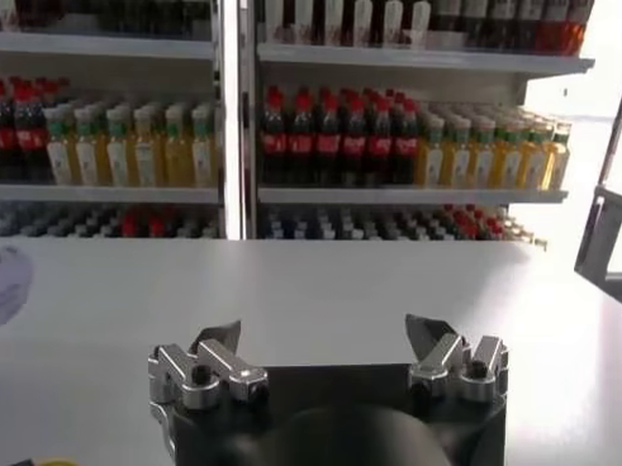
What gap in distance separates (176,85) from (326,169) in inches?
23.24

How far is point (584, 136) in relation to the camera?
162.3cm

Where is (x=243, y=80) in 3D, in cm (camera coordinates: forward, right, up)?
(95.8, -15.2, 34.6)

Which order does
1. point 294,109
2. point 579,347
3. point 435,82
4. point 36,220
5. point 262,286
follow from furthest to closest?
point 435,82
point 36,220
point 294,109
point 262,286
point 579,347

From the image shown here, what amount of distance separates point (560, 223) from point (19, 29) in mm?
1887

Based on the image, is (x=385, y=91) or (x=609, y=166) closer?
(x=609, y=166)

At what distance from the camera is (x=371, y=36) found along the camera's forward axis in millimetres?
1069

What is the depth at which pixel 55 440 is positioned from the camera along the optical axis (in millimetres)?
283

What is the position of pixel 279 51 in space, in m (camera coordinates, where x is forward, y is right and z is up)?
(0.999, -0.075, 0.430)

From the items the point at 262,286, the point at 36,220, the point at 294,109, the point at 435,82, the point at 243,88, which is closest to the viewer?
the point at 262,286

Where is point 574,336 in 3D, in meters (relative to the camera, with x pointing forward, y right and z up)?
(0.421, 0.269, -0.105)

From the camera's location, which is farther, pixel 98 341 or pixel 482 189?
pixel 482 189

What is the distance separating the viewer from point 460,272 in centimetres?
54.6

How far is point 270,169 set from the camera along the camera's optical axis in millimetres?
1113

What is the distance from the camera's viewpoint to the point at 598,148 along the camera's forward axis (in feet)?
5.441

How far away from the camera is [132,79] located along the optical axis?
1321 millimetres

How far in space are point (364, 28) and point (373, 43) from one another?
0.046 m

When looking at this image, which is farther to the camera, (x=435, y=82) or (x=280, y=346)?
(x=435, y=82)

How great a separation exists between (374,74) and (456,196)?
504mm

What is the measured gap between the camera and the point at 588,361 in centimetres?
38.5

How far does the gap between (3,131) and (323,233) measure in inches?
33.26

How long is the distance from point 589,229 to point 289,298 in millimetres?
1023

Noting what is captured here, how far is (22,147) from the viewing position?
1.053m
